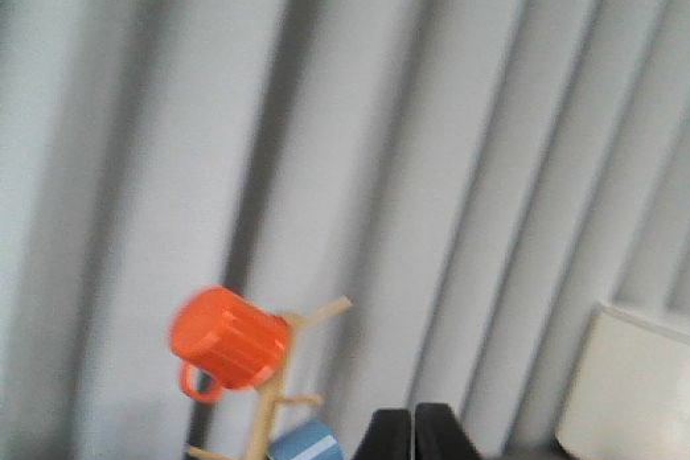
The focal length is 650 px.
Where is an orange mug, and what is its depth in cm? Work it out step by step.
Location: (225, 336)
Opposite edges: (172, 323), (270, 375)
Apparent span = sqrt((270 - 172)^2 + (375 - 323)^2) = 111 px
Physical span ≈ 8.5 cm
Depth = focal length * physical span / apparent span = 650 * 8.5 / 111 = 49.8 cm
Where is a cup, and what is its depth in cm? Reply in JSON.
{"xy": [304, 458], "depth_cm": 59.2}
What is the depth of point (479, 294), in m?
0.809
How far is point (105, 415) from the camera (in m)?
0.620
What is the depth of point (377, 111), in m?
0.666
